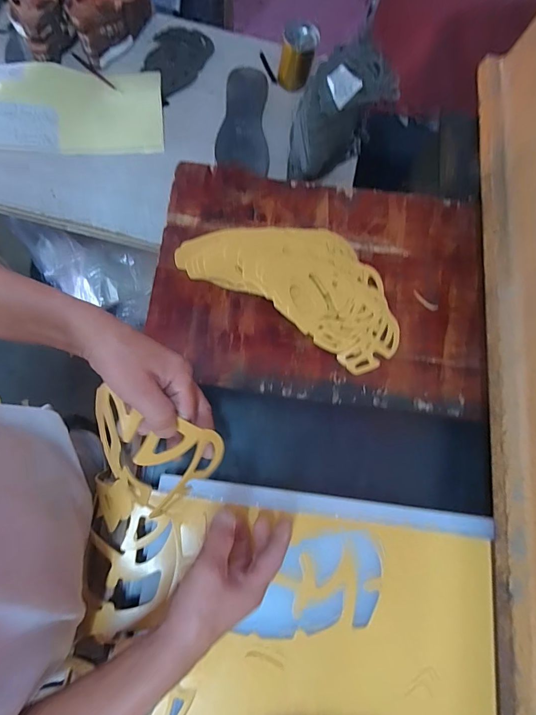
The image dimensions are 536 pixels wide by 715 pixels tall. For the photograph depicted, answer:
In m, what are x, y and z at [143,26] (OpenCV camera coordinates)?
(-0.290, -0.746, 0.887)

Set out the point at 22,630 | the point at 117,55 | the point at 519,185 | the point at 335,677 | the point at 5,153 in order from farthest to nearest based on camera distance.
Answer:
1. the point at 117,55
2. the point at 5,153
3. the point at 519,185
4. the point at 335,677
5. the point at 22,630

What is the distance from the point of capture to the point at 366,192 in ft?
2.202

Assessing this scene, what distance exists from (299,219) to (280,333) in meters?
0.199

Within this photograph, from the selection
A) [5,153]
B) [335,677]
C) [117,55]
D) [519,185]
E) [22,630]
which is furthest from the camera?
[117,55]

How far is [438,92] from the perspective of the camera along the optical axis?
1389mm

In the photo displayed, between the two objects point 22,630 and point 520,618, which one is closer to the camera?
point 22,630

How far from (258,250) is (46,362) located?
0.925 meters

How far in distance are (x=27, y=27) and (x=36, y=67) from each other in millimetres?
62

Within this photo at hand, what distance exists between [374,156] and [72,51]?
1.075 m

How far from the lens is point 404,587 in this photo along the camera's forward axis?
0.496 m

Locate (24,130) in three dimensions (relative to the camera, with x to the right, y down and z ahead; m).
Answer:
(-0.496, -0.455, 0.749)

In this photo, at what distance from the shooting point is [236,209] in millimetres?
632

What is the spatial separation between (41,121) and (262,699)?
1.041m

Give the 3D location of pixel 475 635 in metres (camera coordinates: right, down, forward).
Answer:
(0.306, 0.421, 0.588)

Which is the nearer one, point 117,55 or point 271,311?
point 271,311

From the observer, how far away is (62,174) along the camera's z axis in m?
0.744

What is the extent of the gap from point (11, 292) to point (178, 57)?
81.3cm

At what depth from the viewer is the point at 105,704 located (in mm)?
280

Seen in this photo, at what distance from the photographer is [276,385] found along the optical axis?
1.850 feet

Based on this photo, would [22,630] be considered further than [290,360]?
No

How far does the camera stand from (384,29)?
1.385 m

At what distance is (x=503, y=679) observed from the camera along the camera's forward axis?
16.79 inches
